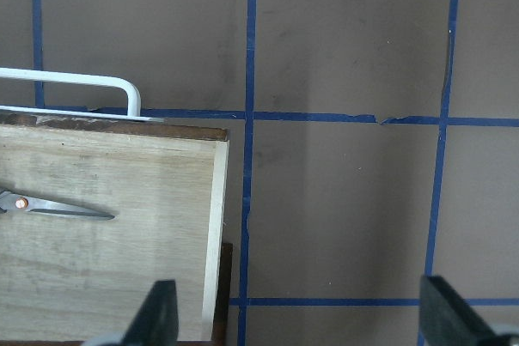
Q1. Exercise: find the lateral displacement from the fingertips to the scissors near 4,200. Tell me briefly.
A1. 239 mm to the left, roughly.

Q2. In the approach direction, what's the distance between the fingertips and the scissors near 4,200? Tell me briefly.
A2. Estimated 185 mm.

